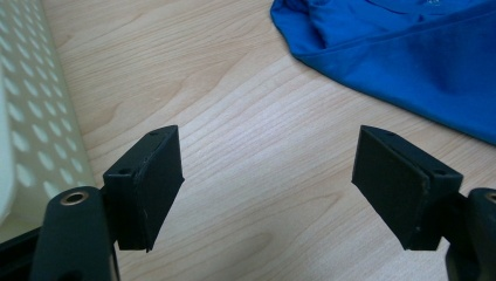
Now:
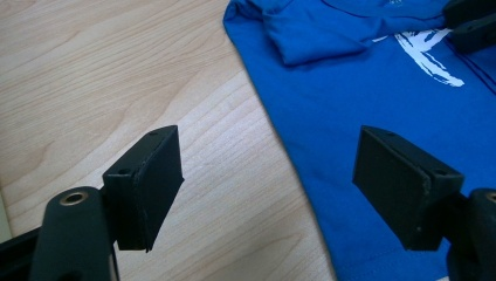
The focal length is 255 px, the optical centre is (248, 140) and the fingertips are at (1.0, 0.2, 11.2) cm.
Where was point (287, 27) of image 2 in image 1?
[331, 17]
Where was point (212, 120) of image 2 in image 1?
[259, 94]
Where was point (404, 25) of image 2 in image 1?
[441, 20]
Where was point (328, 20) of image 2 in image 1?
[368, 14]
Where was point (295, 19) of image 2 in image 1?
[339, 11]
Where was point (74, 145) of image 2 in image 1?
[139, 106]
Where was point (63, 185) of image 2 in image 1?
[130, 138]
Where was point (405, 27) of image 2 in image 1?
[442, 23]
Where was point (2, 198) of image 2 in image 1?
[83, 143]
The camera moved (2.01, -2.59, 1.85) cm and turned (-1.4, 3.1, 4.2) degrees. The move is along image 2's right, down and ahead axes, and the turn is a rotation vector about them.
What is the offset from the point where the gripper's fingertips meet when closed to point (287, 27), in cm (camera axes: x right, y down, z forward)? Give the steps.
In image 1: (331, 17)
Lens distortion: small
With the camera's turn undone = (331, 17) rotated by (1.4, -3.1, -4.2) degrees = (308, 6)
Disparity in x = 308 - 287 = 21 px
Pixels from centre = 308 - 248 = 60 px
Depth = (focal length * move right - pixels from centre * move ahead) / disparity = (255 * 2.01 - 60 * 1.85) / 21 = (512.55 - 111) / 21 = 401.55 / 21 = 19.1 cm
Right of the camera = (x - centre x) * depth / focal length = (287 - 248) * 19.1 / 255 = 2.9 cm
Down from the camera = (y - centre y) * depth / focal length = (27 - 140) * 19.1 / 255 = -8.5 cm
From the fingertips = (right, down, depth) - fingertips = (2.9, -8.5, 19.1) - (1.0, 0.2, 11.2) = (1.9, -8.7, 7.9) cm
Between the fingers? no
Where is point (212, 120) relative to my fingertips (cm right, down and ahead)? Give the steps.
In image 1: (259, 94)
Lens distortion: small
With the camera's turn undone = (259, 94) rotated by (1.4, -3.1, -4.2) degrees = (242, 87)
Disparity in y = 87 - 120 = -33 px
Pixels from centre = 87 - 140 = -53 px
Depth = (focal length * move down - pixels from centre * move ahead) / disparity = (255 * (-2.59) - (-53) * 1.85) / (-33) = (-660.45 - (-98.05)) / (-33) = -562.4 / (-33) = 17.0 cm
Right of the camera = (x - centre x) * depth / focal length = (212 - 248) * 17.0 / 255 = -2.4 cm
Down from the camera = (y - centre y) * depth / focal length = (120 - 140) * 17.0 / 255 = -1.3 cm
From the fingertips = (right, down, depth) - fingertips = (-2.4, -1.3, 17.0) - (1.0, 0.2, 11.2) = (-3.4, -1.5, 5.8) cm
Between the fingers? no
